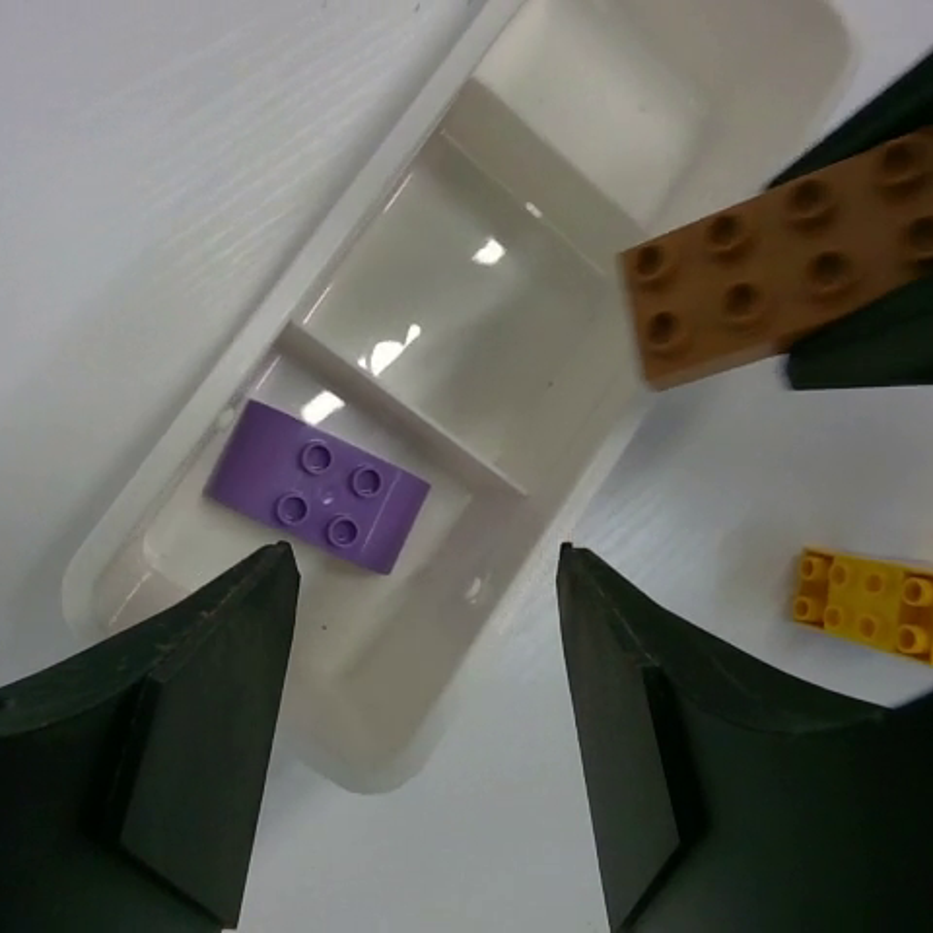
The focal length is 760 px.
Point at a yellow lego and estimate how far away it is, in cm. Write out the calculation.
Location: (893, 607)
Edges: (867, 644), (883, 562)
Apparent span = √((883 - 867)² + (644 - 562)²) = 84 px
Physical span ≈ 3.0 cm
Depth = focal length · physical span / apparent span = 760 · 3.0 / 84 = 27.1 cm
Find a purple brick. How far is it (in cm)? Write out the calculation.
Location: (284, 475)
Edges: (225, 445), (408, 531)
Apparent span = √((408 - 225)² + (531 - 445)²) = 202 px
Physical span ≈ 6.0 cm
Depth = focal length · physical span / apparent span = 760 · 6.0 / 202 = 22.6 cm
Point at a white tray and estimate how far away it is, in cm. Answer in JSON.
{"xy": [440, 329], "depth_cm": 25.0}
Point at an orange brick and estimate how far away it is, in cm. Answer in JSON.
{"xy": [729, 286], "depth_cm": 15.0}
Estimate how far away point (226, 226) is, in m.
0.229
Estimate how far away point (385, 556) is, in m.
0.231
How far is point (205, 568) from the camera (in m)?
0.232
